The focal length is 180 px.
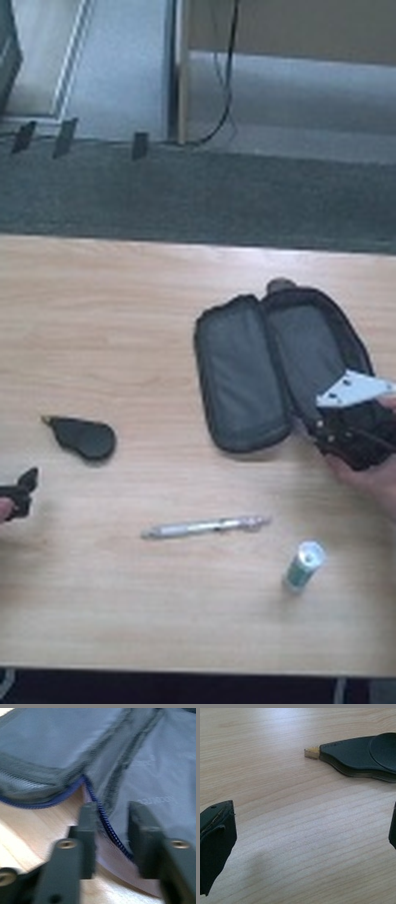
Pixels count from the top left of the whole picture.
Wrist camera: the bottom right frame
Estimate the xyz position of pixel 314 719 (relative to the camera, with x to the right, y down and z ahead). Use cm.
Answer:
(1.9, -9.8, 19.8)

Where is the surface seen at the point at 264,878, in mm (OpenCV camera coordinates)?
(-23, 49, 120)

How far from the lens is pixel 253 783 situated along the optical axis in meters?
0.16

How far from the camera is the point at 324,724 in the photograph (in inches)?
7.65

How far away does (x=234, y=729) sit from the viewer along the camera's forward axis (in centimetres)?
18.8

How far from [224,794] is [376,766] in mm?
131

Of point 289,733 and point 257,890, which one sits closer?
point 257,890

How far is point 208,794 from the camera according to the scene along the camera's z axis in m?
0.15

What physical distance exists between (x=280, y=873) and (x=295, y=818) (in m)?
0.04

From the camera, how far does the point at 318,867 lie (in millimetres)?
124

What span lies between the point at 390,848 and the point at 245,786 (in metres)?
0.13

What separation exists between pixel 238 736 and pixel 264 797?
0.08 m

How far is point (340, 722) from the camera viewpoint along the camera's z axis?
0.20m

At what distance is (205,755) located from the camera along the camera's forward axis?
17.0 cm

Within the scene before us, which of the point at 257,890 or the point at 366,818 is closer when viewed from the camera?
the point at 257,890

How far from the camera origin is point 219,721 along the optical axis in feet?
0.64

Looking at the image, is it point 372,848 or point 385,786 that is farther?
point 385,786

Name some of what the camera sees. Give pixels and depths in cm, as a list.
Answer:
- tape dispenser [375, 756]: 15.2 cm
